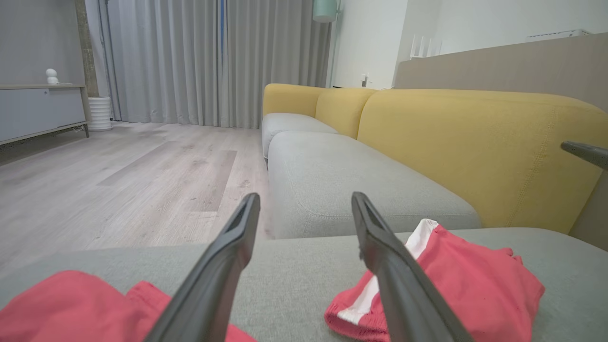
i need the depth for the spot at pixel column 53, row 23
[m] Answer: 2.01 meters
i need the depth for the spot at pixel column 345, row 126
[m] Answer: 1.76 meters
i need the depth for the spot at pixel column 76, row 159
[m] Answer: 1.61 meters
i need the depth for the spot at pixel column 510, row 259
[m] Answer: 0.28 meters
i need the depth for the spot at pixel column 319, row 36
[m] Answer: 3.18 meters
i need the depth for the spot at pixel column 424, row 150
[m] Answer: 0.96 meters
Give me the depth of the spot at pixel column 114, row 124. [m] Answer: 2.82 meters
